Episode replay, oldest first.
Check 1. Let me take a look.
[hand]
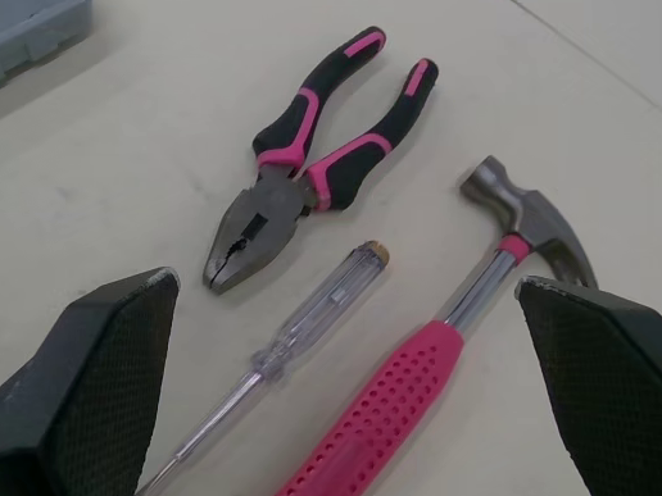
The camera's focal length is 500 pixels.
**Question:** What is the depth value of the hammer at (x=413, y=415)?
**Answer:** 17.6 centimetres

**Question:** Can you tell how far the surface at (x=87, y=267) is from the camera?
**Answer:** 18.6 centimetres

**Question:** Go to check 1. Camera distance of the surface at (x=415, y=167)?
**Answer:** 24.0 centimetres

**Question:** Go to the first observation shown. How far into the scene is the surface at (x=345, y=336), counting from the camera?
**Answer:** 19.7 centimetres

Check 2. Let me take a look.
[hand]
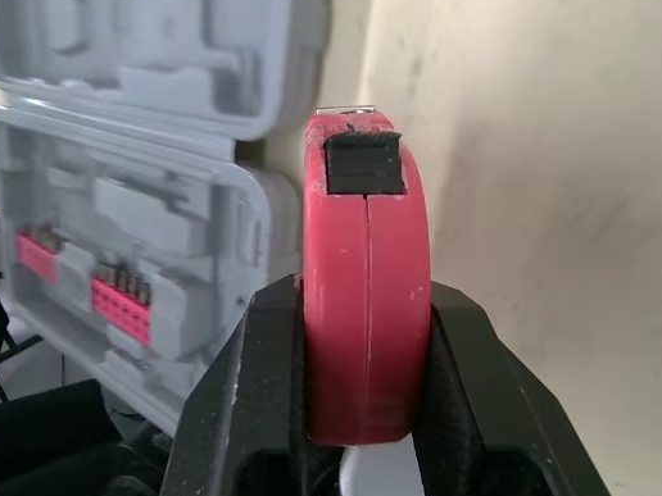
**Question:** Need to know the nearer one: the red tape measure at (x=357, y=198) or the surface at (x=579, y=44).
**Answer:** the red tape measure at (x=357, y=198)

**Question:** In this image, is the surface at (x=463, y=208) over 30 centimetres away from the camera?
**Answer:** no

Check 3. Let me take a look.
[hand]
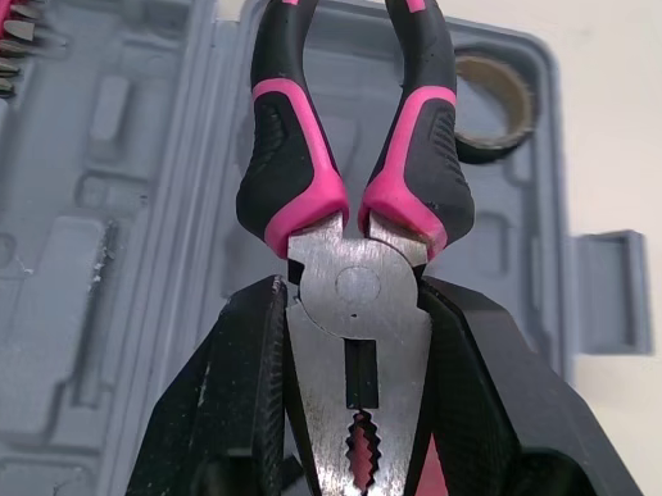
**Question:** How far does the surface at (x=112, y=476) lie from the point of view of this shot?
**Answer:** 13.0 centimetres

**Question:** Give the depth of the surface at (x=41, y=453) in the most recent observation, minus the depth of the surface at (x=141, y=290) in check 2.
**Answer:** -6.9 centimetres

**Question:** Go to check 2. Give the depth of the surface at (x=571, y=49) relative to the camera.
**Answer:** 12.0 centimetres

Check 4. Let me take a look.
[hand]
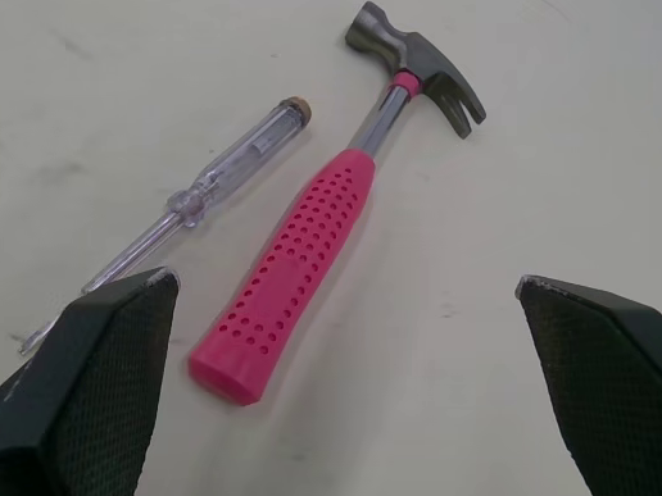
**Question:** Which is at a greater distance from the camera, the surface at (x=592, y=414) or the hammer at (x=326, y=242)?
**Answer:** the hammer at (x=326, y=242)

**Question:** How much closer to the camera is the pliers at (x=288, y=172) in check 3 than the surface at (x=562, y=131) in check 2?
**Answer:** 3.0 centimetres

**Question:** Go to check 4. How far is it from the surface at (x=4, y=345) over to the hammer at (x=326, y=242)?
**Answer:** 10.2 centimetres

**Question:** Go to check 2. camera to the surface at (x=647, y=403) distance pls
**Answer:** 12.4 centimetres

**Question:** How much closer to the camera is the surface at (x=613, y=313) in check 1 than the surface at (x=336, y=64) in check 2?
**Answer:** 8.2 centimetres

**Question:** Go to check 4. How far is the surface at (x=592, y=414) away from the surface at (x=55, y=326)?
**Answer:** 8.0 centimetres

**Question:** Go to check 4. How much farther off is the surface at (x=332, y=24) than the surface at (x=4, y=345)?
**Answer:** 10.4 centimetres

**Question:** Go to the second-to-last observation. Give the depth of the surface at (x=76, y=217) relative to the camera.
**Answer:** 15.0 centimetres

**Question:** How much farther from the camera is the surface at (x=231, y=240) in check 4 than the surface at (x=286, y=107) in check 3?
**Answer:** 7.6 centimetres

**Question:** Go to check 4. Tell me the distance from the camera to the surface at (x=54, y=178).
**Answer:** 16.3 centimetres

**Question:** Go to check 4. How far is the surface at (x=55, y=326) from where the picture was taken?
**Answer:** 6.6 centimetres

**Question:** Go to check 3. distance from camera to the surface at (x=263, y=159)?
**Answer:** 9.7 centimetres

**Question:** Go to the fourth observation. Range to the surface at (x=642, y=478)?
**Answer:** 6.8 centimetres

